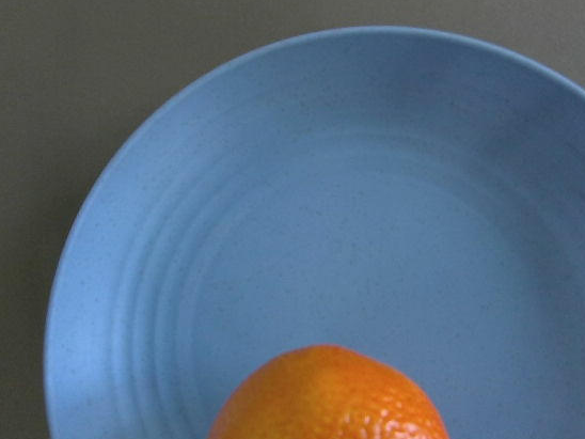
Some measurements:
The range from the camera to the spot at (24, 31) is 216 mm.
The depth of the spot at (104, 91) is 210 mm.
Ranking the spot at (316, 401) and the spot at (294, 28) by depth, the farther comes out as the spot at (294, 28).
